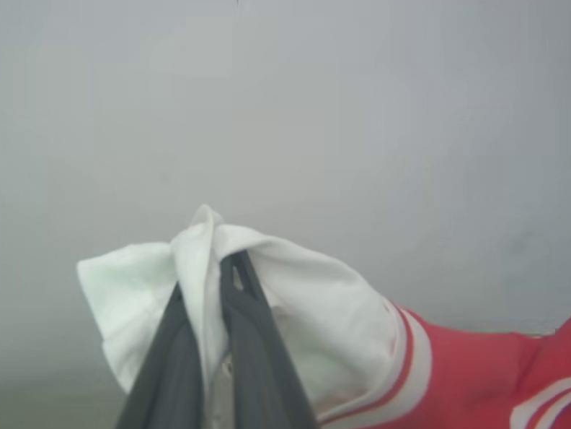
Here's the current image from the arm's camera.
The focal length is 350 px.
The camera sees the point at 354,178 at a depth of 60.1 centimetres.
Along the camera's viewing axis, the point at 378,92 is 56.3 centimetres out.
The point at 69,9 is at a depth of 39.0 centimetres.
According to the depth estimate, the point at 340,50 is 51.9 centimetres from the camera.
